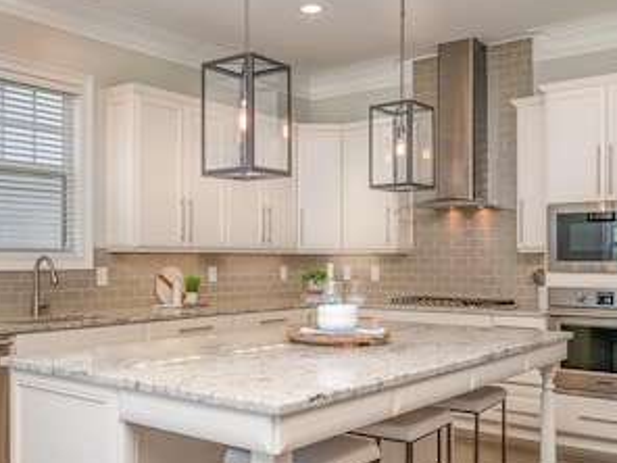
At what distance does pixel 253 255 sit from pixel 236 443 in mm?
4362

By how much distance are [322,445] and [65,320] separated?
8.37 feet

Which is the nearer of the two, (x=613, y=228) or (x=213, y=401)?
(x=213, y=401)

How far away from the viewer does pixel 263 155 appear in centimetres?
292

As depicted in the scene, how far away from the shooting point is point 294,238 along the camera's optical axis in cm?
621

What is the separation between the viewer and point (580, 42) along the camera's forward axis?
527 centimetres

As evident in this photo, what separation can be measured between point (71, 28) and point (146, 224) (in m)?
1.39

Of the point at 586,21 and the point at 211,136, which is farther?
the point at 586,21

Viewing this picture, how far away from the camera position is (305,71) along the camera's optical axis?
665 cm

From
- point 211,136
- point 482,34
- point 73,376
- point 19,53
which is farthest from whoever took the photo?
point 482,34

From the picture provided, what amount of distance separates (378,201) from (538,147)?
1.40m

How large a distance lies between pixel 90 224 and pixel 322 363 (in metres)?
2.84

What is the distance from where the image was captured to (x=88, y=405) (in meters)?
2.19

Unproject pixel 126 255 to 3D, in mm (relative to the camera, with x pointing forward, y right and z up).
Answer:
(5055, -1301, -172)

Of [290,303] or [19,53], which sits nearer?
[19,53]

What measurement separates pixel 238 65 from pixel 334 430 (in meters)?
1.54

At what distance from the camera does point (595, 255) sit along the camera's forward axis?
477cm

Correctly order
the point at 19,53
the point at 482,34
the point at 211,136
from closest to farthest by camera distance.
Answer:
the point at 211,136
the point at 19,53
the point at 482,34

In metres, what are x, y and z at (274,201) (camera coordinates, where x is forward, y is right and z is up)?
(5.99, -0.29, 0.25)

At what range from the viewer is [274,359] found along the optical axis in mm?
2503

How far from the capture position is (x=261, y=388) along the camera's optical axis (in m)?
1.95

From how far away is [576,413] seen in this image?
4.71m

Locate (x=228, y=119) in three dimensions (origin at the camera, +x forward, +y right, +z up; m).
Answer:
(3.02, -0.34, 0.47)
